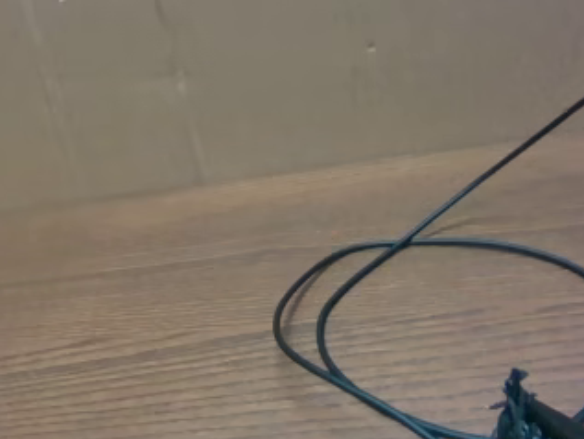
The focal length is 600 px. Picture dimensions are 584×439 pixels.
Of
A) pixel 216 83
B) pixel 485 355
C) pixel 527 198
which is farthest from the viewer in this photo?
pixel 216 83

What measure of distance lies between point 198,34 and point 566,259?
1.234 ft

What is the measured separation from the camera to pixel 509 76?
58.2 centimetres

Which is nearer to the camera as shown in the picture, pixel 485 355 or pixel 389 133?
pixel 485 355

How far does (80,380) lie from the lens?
393 mm

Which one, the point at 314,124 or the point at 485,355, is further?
the point at 314,124

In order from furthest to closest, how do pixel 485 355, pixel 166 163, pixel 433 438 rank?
pixel 166 163 → pixel 485 355 → pixel 433 438

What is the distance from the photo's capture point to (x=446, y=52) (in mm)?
575

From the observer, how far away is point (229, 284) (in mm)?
468

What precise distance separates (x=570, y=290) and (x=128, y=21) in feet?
1.474

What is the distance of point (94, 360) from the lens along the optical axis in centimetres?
40.8

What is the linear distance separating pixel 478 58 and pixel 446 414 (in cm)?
36.4

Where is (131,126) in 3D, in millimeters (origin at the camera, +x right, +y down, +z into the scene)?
(-173, -100, 625)

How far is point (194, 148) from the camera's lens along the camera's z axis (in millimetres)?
633

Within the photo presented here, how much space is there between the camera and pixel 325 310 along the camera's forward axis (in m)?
0.417

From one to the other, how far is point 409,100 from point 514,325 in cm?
28.2

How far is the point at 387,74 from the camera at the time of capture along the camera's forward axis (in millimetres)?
587

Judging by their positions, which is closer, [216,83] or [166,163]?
[216,83]

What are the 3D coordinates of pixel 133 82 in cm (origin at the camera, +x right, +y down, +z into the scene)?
(-16.5, -14.3, 60.4)

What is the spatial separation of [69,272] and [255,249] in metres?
0.176

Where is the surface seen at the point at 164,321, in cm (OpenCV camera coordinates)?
(-9.5, 7.6, 43.6)

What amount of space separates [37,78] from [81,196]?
0.463 feet

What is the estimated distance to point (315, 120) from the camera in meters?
0.611
